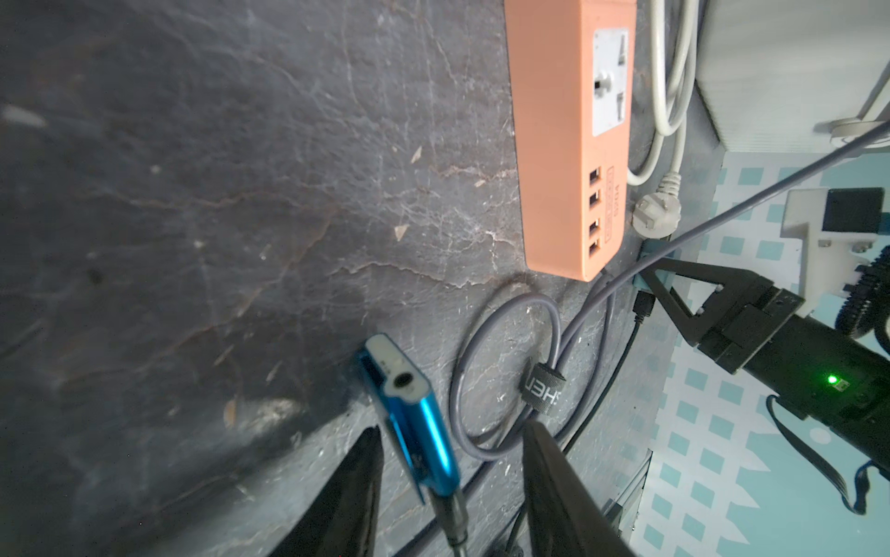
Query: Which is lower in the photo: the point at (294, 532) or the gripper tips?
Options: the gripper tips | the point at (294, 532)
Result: the point at (294, 532)
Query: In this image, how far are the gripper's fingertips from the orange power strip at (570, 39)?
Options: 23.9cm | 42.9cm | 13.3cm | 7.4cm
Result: 13.3cm
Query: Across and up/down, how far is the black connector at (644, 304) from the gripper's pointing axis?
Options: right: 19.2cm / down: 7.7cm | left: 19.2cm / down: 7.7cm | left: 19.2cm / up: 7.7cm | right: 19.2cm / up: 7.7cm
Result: right: 19.2cm / down: 7.7cm
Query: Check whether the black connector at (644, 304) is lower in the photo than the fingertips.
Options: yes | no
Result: no
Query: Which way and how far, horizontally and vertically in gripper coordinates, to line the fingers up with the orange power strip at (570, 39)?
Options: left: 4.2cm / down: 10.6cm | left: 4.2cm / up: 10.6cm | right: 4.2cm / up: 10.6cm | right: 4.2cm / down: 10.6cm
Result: right: 4.2cm / up: 10.6cm
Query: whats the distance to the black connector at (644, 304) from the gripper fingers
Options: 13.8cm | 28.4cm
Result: 28.4cm
